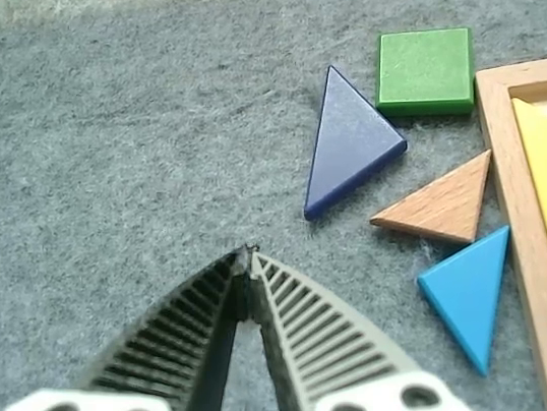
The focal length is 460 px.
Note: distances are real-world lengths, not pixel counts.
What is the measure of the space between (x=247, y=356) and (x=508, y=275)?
3.58 inches

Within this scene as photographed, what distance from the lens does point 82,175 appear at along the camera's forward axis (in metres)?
0.21

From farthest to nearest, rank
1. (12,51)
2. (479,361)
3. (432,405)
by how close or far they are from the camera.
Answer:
1. (12,51)
2. (479,361)
3. (432,405)

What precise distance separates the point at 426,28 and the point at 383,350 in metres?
0.15

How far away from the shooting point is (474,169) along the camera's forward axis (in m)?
0.15

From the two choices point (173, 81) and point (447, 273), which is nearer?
point (447, 273)

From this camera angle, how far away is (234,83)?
20.5 centimetres

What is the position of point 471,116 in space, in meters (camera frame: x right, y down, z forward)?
(0.073, -0.033, 0.170)

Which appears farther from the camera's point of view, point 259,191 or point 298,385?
point 259,191

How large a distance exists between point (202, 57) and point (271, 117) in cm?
5.1

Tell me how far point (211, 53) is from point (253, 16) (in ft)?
0.09

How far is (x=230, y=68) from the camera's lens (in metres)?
0.21

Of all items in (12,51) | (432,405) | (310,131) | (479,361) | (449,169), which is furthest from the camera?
(12,51)

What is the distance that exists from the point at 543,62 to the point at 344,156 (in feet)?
0.25

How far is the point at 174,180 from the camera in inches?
7.72

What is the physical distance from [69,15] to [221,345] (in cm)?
22.4

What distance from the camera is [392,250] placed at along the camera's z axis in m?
0.16

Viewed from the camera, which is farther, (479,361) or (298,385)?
(479,361)

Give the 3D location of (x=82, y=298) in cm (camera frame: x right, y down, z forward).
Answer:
(-7.7, 3.8, 18.8)

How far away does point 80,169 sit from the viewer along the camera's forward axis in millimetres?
212

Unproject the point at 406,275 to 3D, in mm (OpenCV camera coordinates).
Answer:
(45, 24, 158)

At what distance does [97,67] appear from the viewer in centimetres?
23.2

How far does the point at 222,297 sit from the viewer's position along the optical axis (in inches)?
4.34
